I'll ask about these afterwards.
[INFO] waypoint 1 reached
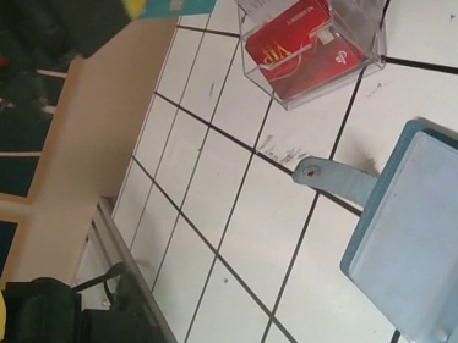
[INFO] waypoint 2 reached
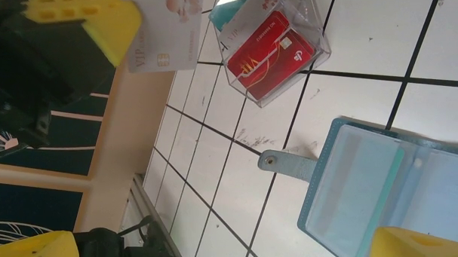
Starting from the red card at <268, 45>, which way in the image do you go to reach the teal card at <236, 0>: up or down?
up

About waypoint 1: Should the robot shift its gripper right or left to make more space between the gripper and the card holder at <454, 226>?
left

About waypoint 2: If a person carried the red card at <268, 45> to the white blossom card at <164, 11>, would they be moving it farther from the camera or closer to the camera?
closer

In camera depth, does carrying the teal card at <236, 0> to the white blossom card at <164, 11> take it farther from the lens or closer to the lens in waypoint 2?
closer

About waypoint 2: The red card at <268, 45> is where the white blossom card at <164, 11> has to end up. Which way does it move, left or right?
right

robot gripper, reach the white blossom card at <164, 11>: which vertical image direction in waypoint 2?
up

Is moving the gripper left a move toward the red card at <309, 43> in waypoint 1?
no

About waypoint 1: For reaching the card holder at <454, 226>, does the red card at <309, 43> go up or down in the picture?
down

